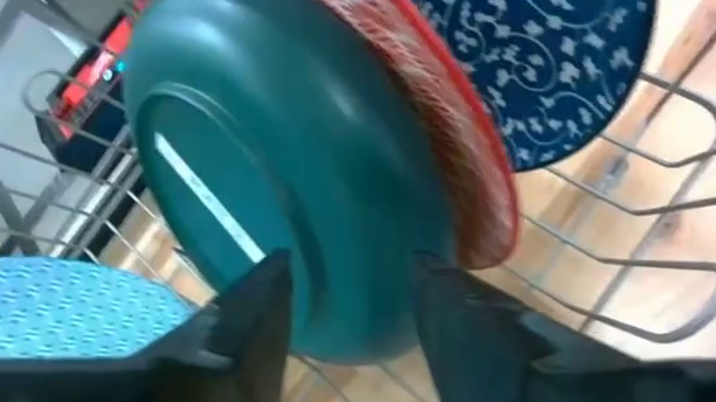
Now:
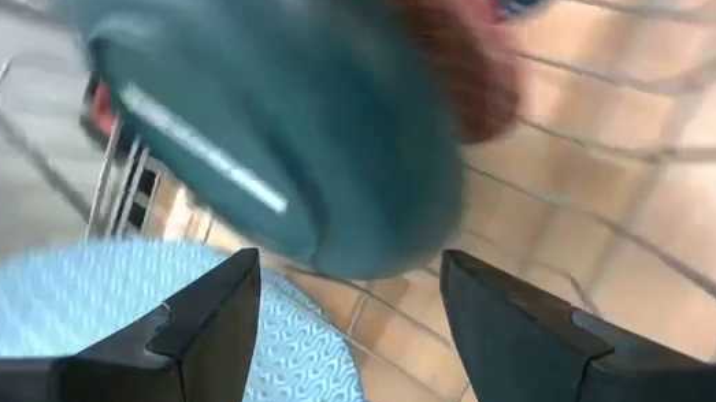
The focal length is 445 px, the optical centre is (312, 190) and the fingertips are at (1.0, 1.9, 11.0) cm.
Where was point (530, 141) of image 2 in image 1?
[494, 275]
